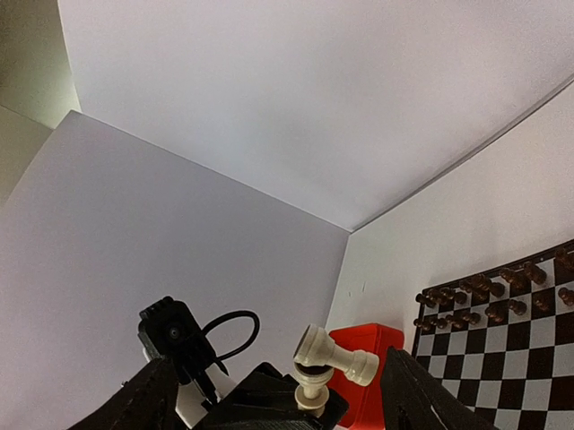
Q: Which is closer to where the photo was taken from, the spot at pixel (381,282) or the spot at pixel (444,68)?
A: spot at pixel (444,68)
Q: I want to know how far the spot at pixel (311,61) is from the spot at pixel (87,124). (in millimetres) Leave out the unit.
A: 726
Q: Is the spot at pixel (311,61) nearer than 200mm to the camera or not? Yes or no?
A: No
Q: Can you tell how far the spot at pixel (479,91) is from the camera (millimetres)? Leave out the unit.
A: 397
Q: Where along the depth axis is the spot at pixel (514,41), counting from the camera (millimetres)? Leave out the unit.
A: 301
